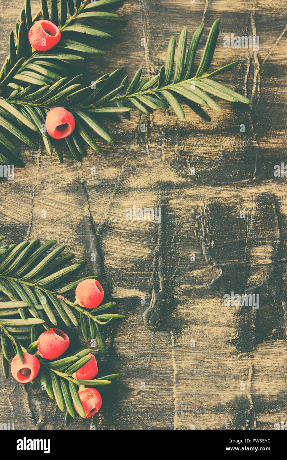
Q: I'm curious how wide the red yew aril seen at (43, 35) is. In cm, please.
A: approximately 1.0 centimeters
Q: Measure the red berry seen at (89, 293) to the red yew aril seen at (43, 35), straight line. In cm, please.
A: approximately 8.7 centimeters
